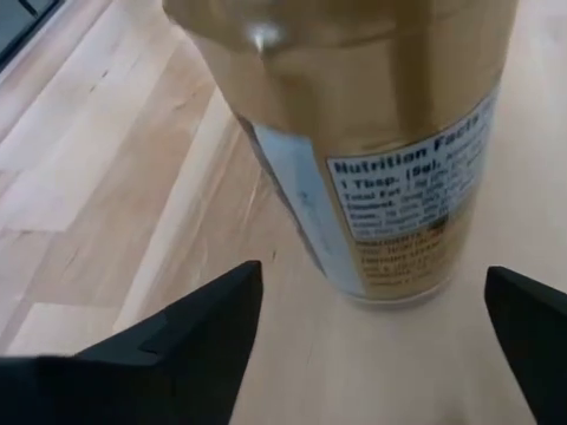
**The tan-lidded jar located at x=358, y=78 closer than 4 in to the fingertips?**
yes

